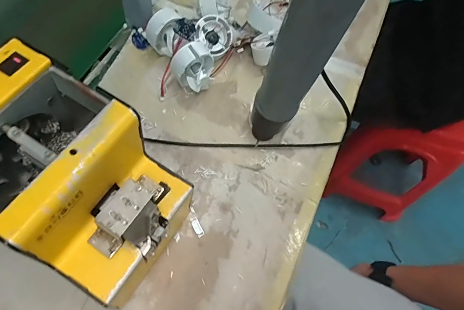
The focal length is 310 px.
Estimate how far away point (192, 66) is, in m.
0.384
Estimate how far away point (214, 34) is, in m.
0.419
